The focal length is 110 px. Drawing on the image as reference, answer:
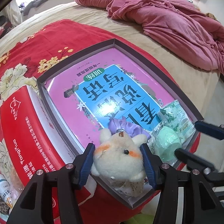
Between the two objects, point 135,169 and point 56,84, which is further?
point 56,84

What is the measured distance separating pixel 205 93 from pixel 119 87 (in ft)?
0.987

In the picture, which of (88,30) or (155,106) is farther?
(88,30)

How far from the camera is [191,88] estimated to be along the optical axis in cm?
24.3

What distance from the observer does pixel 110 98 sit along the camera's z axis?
0.202m

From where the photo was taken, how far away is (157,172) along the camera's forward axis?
67 millimetres

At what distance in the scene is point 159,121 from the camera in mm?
190

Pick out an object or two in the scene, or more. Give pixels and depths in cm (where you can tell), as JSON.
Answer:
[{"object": "shallow grey box", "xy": [74, 60], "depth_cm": 22.4}, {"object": "red carton", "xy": [27, 129], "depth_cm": 9.5}, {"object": "tissue pack", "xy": [177, 113], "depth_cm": 16.4}, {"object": "small white bottle", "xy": [2, 187]}, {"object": "cream plush toy", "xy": [119, 155], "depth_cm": 9.5}, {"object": "red floral cloth", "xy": [26, 57]}]

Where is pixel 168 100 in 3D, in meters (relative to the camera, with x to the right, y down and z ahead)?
(0.124, -0.027, 0.210)

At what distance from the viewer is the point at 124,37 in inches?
12.22

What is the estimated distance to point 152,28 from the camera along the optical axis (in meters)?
0.284

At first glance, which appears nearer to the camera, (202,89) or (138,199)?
(138,199)

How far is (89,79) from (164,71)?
0.182 metres

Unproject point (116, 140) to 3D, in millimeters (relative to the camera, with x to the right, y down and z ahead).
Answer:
(4, 29, 105)

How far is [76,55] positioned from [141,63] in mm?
158

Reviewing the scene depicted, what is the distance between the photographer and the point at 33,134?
93mm

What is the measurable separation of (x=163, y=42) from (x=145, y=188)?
1.387 feet

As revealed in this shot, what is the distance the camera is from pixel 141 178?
8.9 cm
